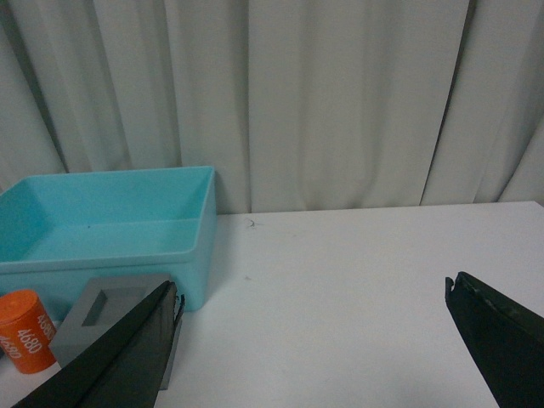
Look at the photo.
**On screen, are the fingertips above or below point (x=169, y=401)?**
In the photo, the fingertips are above point (x=169, y=401).

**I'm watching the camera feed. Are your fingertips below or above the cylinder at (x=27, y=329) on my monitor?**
The fingertips appear above the cylinder at (x=27, y=329) in the image.

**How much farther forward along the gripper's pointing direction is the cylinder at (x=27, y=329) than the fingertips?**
It's 15.4 cm.

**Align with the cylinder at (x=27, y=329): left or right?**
Easy: left.

